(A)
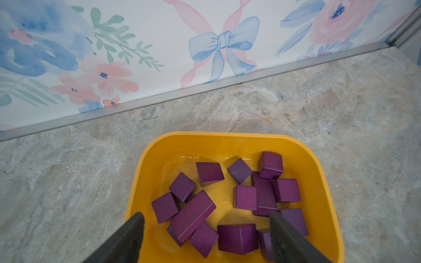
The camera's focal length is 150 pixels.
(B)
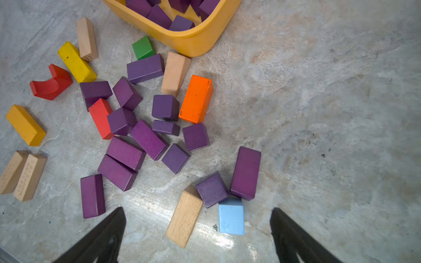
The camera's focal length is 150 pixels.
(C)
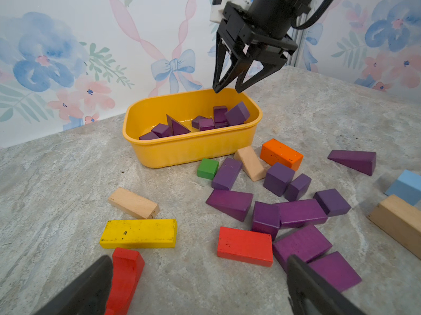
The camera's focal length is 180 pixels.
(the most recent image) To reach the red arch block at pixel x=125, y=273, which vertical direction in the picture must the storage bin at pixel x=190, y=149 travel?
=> down
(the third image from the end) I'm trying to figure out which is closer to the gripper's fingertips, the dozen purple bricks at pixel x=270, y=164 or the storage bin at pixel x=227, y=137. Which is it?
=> the storage bin
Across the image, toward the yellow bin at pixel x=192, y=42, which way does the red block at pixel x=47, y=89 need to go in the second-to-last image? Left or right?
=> right
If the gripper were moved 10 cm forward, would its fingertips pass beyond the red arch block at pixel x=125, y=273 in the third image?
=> yep
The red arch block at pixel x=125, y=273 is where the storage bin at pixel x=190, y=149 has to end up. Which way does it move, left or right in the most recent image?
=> left
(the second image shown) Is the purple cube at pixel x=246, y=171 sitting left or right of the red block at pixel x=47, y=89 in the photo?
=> right
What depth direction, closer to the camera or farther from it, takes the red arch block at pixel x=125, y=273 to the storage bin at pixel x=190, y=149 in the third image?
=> farther
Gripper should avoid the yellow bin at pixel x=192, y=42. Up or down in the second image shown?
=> down
